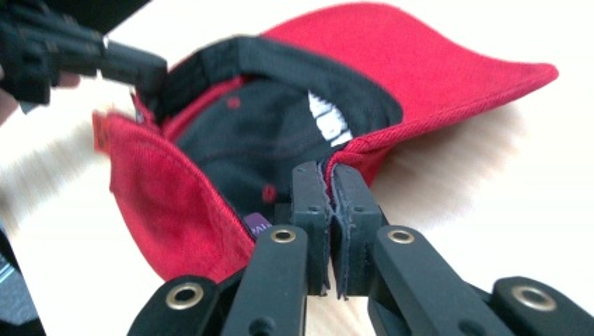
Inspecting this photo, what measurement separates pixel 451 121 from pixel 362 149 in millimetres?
42

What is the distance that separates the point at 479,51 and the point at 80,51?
0.270 meters

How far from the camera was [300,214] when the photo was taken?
78 millimetres

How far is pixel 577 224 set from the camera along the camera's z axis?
13.8cm

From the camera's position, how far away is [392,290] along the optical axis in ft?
0.196

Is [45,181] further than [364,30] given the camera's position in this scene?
Yes

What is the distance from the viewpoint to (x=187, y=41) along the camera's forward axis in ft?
1.052

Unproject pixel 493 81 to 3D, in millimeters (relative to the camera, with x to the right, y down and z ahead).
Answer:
(111, -48, 170)

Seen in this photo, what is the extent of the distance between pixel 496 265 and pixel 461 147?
66 mm

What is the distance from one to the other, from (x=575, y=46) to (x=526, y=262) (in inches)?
5.79

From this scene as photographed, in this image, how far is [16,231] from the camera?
235mm

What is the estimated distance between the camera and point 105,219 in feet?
0.713

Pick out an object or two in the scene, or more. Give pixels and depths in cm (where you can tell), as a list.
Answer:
- small purple tag (258, 226)
- cap (422, 72): 19.6 cm

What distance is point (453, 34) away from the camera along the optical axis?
22.2 centimetres

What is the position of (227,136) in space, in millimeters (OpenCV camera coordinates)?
(-45, -20, 199)

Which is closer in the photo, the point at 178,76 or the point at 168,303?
the point at 168,303

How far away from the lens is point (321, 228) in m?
0.078

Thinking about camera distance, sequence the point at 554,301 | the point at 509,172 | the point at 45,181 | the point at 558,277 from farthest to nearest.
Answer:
the point at 45,181 > the point at 509,172 > the point at 558,277 > the point at 554,301
